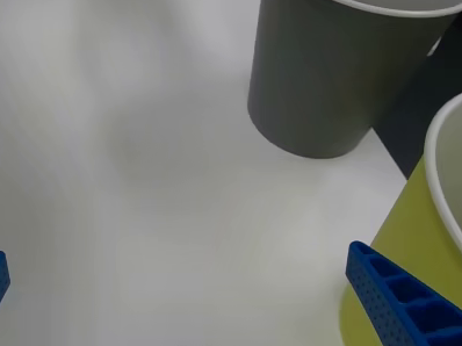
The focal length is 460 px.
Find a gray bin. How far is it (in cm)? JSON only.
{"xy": [320, 66], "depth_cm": 43.7}
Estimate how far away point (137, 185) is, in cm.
51.2
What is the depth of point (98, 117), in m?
0.574
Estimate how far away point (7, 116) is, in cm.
56.0
